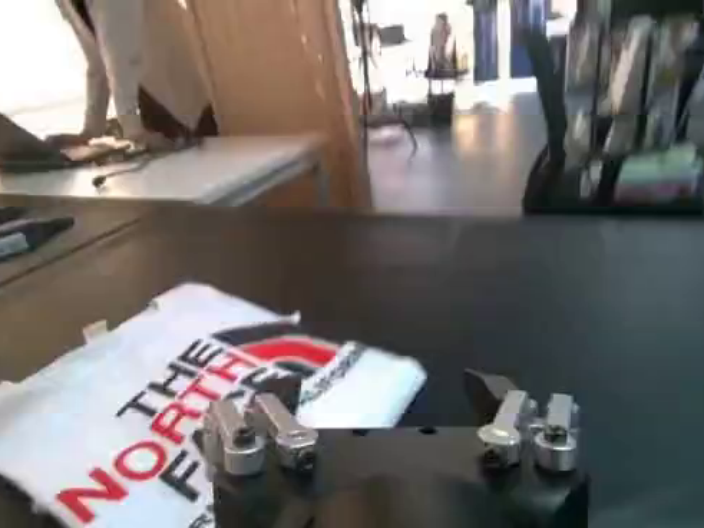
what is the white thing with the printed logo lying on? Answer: a dark tabletop
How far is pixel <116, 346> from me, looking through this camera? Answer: From the viewpoint of this photo, pixel <116, 346> is 0.400 metres away.
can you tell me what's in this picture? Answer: a robot gripper is over a dark tabletop with a white the north face item lying on it, and behind it there's a bright room with another table, a person's arms and a cluttered shelf.
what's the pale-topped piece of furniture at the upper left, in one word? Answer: table
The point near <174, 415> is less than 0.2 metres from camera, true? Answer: No
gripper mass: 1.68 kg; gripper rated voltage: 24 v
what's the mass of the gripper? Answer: the gripper's mass is 1.68 kg.
